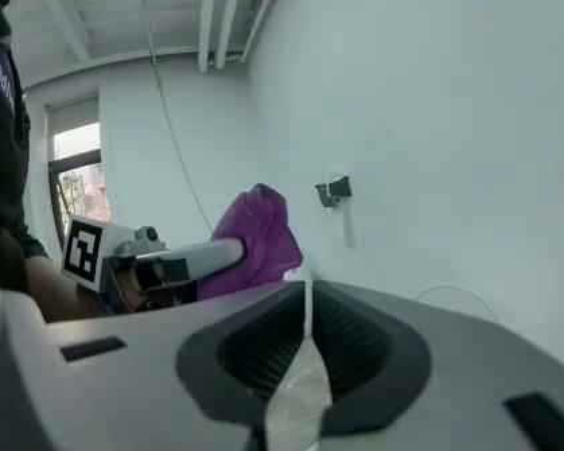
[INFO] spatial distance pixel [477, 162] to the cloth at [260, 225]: 0.622 meters
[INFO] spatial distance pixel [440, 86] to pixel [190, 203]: 1.898 meters
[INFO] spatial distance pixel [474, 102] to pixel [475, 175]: 0.210 meters
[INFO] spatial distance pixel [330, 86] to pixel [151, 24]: 1.829 meters
